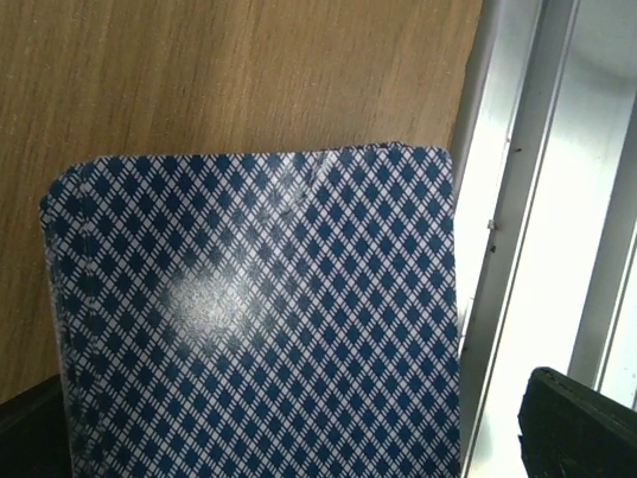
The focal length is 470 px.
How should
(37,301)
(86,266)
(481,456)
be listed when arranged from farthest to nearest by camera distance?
(481,456), (37,301), (86,266)

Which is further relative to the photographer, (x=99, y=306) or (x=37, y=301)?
(x=37, y=301)

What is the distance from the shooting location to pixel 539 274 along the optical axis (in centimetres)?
11.5

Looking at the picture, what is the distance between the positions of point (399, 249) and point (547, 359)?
6.2cm

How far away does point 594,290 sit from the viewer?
0.391ft

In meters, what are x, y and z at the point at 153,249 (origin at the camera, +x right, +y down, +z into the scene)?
(-0.026, 0.002, 0.074)

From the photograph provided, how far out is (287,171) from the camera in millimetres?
77

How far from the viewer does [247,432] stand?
79 millimetres

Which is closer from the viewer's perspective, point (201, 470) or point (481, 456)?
point (201, 470)

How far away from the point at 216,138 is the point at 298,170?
0.03m

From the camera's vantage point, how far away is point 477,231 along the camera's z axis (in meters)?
0.11

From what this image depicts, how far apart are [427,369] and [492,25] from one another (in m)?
0.08

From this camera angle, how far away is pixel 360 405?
0.08 m

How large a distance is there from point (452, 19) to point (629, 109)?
5.1 centimetres

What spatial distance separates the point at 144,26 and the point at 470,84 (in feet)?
0.24

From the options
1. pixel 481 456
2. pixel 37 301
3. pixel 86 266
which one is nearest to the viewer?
pixel 86 266

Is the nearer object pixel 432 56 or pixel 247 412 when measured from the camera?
pixel 247 412

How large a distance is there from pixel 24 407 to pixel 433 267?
0.234ft

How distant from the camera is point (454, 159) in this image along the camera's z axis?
0.11 m

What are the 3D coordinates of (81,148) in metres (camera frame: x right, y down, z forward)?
(-0.049, -0.018, 0.093)

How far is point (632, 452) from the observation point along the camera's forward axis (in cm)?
6.6

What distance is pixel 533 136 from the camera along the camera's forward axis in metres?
0.11

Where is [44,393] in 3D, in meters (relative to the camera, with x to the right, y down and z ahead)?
(-0.047, 0.026, 0.077)
